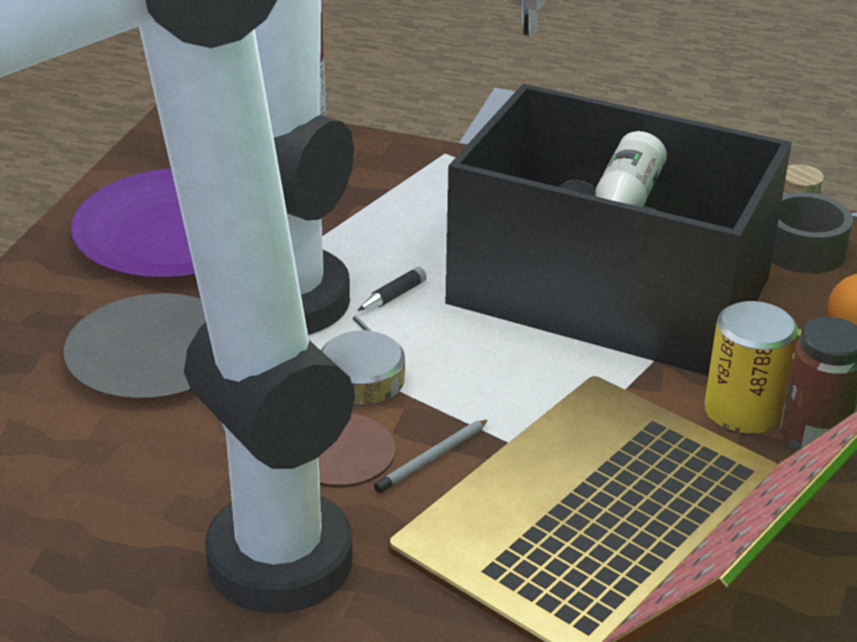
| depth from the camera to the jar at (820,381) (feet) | 4 |
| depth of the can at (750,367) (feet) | 5 |
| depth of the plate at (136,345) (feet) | 5 |
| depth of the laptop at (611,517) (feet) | 4 |
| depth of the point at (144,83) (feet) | 13 |
